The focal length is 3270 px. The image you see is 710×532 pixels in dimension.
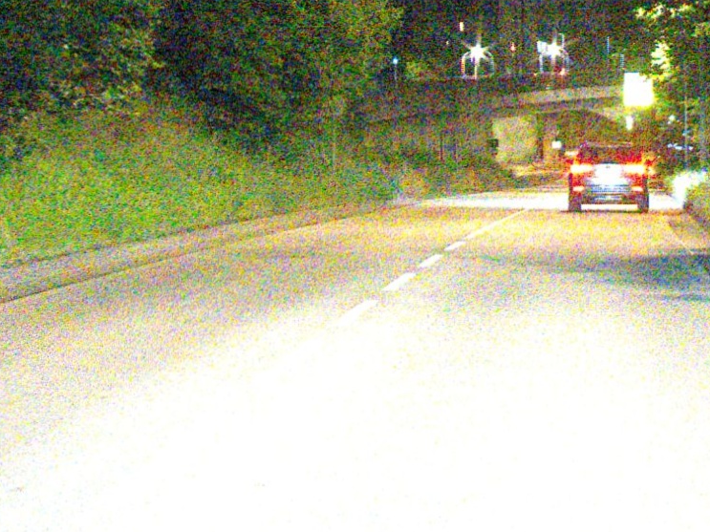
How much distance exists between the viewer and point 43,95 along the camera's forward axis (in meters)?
46.7

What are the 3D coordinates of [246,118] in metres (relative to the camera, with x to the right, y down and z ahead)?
(-2.39, -3.21, 71.92)

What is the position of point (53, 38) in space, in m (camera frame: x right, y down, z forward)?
(-3.73, -2.81, 40.97)

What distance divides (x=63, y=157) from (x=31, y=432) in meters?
27.5

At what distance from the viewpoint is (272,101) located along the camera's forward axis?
243 feet

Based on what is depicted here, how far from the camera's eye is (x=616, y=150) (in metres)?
72.1

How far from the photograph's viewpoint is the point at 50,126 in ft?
164

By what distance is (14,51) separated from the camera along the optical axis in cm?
4170

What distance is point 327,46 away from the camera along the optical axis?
72.2 m

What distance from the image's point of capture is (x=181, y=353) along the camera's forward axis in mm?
22695

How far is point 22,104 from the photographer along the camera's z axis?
4565cm

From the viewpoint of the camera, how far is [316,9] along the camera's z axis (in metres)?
72.2

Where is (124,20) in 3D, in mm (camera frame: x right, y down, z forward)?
(-2971, -3151, 42490)
